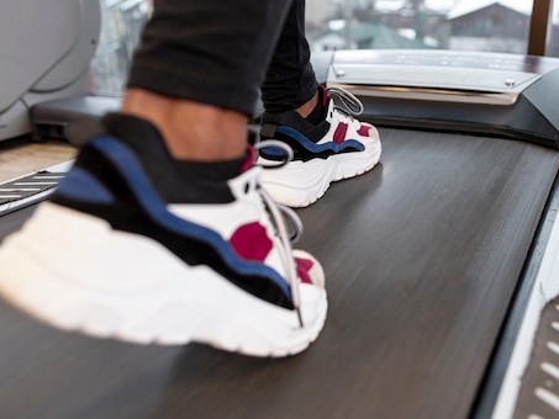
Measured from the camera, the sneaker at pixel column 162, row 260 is 55cm away.
